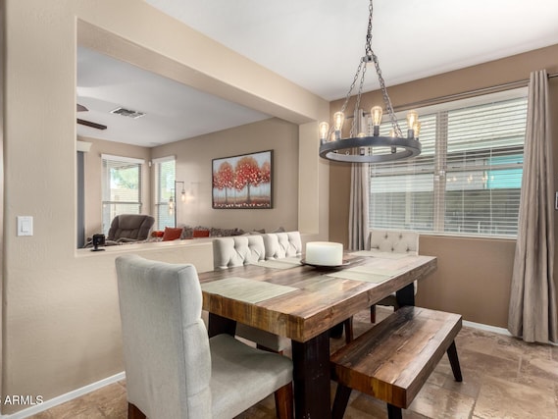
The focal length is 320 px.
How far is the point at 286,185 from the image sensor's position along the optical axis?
4.65 meters

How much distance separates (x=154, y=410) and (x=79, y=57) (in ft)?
9.95

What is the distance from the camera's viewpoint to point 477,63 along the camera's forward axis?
3.12 m

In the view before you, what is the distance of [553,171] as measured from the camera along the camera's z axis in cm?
272

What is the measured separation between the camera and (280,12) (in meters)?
2.40

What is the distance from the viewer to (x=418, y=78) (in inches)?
137

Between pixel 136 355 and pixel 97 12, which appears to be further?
pixel 97 12

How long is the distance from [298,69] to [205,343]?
9.77 feet

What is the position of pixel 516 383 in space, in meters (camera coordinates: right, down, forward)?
(1.64, 1.20, 2.14)

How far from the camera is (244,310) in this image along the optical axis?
138 cm

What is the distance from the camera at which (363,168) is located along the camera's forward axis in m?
3.79

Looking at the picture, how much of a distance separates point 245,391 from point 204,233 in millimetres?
3936

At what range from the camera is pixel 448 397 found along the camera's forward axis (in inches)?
78.2

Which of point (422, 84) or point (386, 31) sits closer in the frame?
point (386, 31)

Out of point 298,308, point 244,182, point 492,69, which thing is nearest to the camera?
point 298,308

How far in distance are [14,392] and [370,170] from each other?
12.2 ft

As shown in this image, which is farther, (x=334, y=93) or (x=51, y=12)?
(x=334, y=93)

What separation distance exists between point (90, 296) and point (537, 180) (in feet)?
11.9

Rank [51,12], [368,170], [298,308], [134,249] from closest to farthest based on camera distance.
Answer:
[298,308] < [51,12] < [134,249] < [368,170]

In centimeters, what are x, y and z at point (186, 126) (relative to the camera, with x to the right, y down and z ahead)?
(-155, -141, 541)

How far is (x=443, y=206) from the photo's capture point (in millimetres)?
3419

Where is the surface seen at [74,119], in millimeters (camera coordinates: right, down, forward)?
(-1286, -567, 2033)

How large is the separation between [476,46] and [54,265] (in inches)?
148
